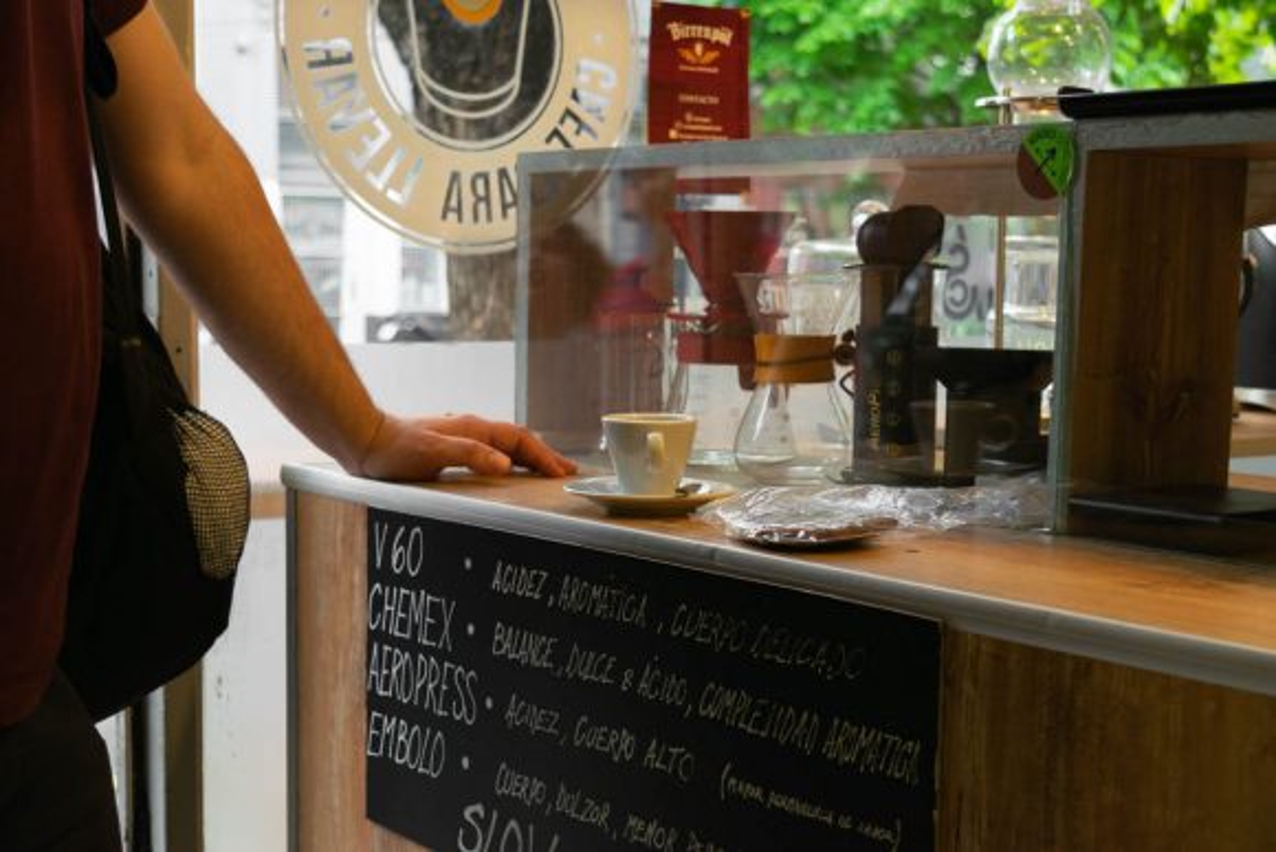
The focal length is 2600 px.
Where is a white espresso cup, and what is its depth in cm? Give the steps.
Location: (650, 452)
Edge pixels: (614, 414), (676, 492)
Apparent span = sqrt((676 - 614)^2 + (492 - 414)^2) = 100 px
Physical span ≈ 7.3 cm
Depth = focal length * physical span / apparent span = 2600 * 7.3 / 100 = 189.8 cm
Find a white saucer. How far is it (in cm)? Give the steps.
Location: (643, 503)
Edge pixels: (564, 489), (729, 496)
Apparent span = sqrt((729 - 564)^2 + (496 - 489)^2) = 165 px
Physical span ≈ 12.2 cm
Depth = focal length * physical span / apparent span = 2600 * 12.2 / 165 = 192.2 cm
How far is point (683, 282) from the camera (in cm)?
222.7
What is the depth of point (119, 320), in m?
1.71
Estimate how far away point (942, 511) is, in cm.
190.2
